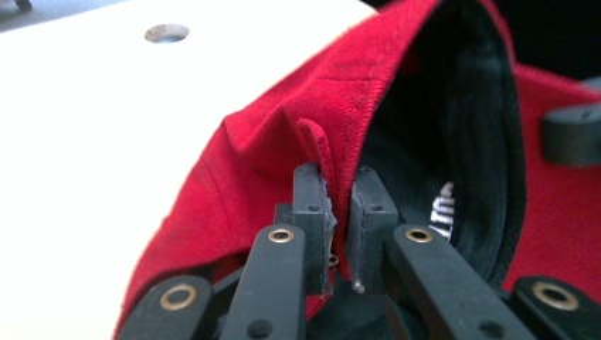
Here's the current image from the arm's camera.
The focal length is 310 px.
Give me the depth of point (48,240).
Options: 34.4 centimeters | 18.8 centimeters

18.8 centimeters

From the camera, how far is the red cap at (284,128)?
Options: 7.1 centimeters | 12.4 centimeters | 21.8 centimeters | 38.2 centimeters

12.4 centimeters

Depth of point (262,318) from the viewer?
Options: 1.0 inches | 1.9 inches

1.9 inches

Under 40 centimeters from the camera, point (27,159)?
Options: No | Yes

Yes

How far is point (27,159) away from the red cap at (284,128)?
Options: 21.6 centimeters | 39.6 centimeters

21.6 centimeters

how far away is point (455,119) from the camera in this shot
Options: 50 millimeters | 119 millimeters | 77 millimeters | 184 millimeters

119 millimeters

